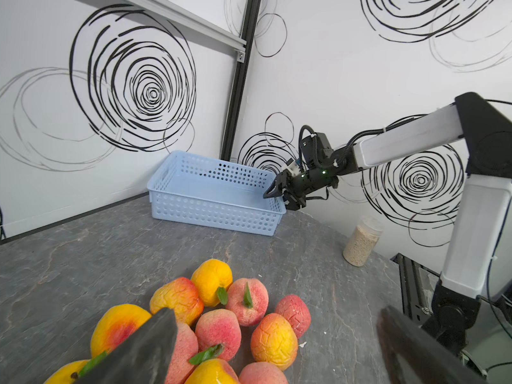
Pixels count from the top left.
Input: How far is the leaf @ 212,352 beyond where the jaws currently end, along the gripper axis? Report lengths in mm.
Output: 92 mm.
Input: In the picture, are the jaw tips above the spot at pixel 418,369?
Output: Yes.
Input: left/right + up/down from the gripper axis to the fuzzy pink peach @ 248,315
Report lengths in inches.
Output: 1.7 in left, then 9.3 in down.
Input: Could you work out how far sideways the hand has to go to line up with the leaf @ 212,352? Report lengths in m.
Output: 0.078 m left.
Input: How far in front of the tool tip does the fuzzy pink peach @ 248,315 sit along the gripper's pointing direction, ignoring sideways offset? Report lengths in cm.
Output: 16.7 cm.
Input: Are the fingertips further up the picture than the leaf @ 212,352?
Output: Yes.
